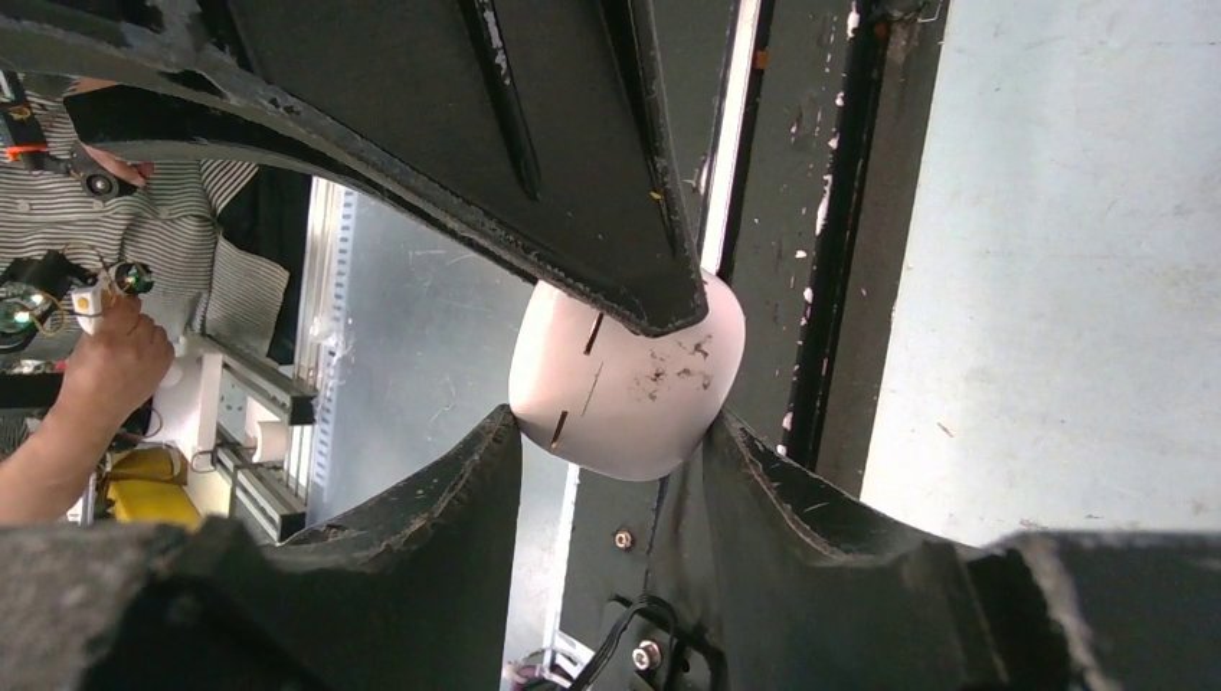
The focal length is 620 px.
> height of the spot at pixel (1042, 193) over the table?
about 0.0 centimeters
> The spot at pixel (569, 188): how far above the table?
about 17.5 centimeters
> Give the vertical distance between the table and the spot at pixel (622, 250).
about 16.5 centimeters
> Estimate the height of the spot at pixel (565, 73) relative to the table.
about 17.9 centimeters
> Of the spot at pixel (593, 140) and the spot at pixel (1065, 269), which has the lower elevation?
the spot at pixel (1065, 269)
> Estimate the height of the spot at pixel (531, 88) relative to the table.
about 18.3 centimeters
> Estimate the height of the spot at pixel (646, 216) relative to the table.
about 16.3 centimeters
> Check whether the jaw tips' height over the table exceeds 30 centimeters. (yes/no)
no
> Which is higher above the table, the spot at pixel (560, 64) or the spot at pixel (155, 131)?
the spot at pixel (155, 131)
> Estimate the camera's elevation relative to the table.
about 24.2 centimeters
